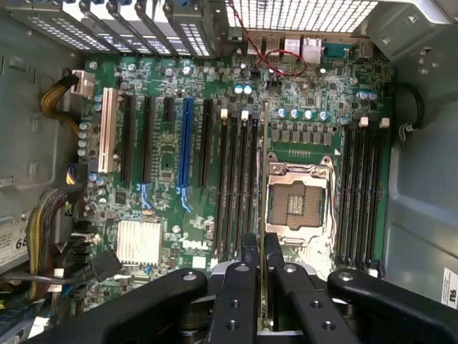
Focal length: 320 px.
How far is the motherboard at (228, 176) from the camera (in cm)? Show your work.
Real size ≈ 30.8 cm
Edge pixels: (87, 182), (387, 171)
Size in the image = sqrt((387 - 87)^2 + (182 - 171)^2) = 300 px
Depth = focal length * real size / size in the image = 320 * 30.8 / 300 = 32.9 cm
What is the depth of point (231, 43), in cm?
32.2
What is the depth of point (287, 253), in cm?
32.7
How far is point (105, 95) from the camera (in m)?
0.32
